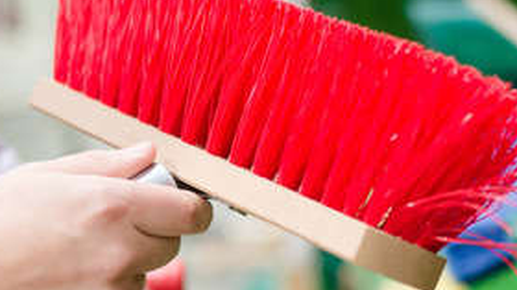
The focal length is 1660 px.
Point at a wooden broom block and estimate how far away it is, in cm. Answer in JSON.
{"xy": [248, 191], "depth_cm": 94.1}
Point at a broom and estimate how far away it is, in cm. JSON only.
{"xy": [288, 111], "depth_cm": 94.6}
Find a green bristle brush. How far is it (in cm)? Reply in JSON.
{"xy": [499, 39], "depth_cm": 147.0}
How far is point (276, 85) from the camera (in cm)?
95.7
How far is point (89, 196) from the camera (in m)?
0.859
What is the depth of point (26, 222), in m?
0.852
